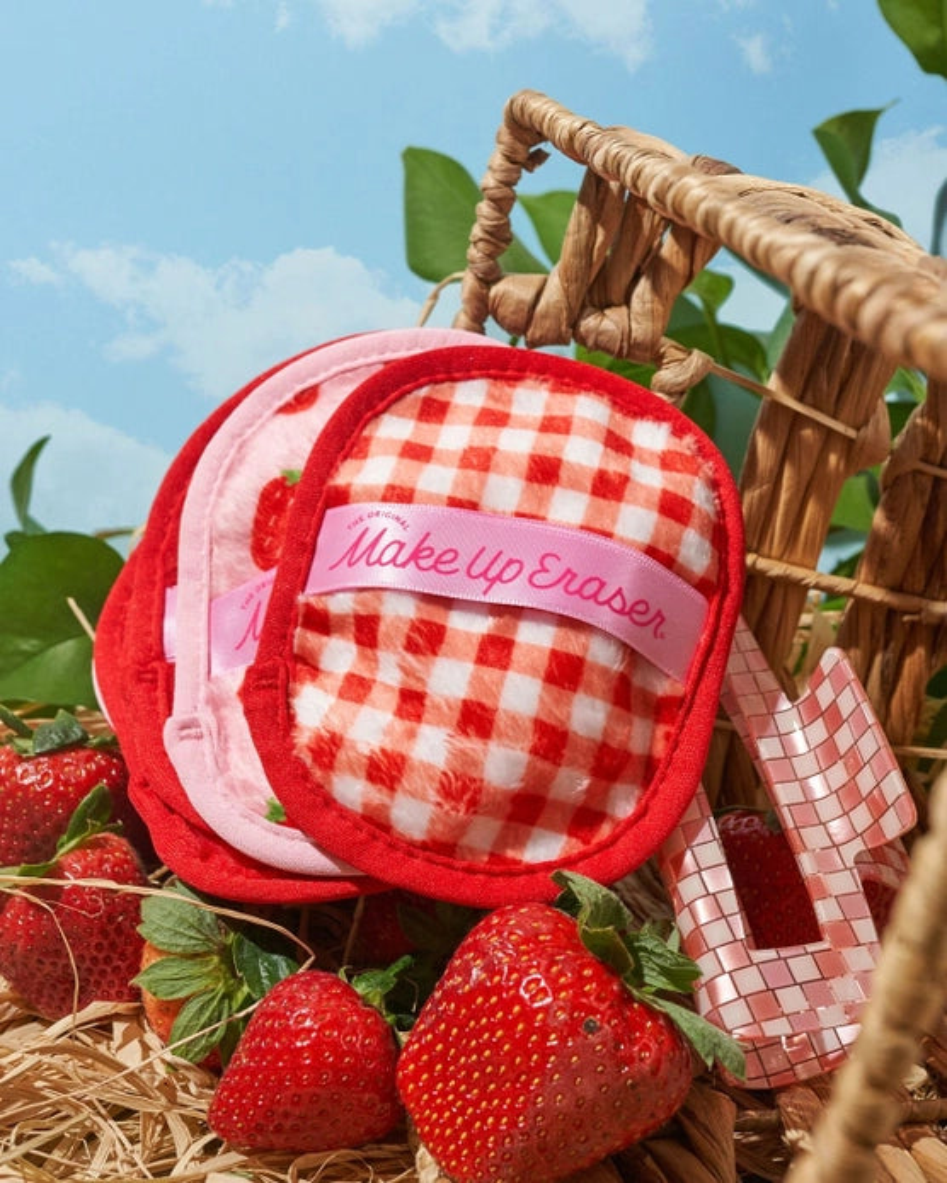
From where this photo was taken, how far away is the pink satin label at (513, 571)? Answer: It's roughly 40 cm from the lens.
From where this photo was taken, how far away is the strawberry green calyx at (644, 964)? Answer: It's roughly 37 cm from the lens.
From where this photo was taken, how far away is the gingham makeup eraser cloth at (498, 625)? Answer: It's roughly 40 cm from the lens.
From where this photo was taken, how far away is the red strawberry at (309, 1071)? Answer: It's roughly 37 cm from the lens.
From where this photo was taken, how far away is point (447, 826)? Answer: It's roughly 39 cm from the lens.
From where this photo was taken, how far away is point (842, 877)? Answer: It's roughly 40 cm from the lens.
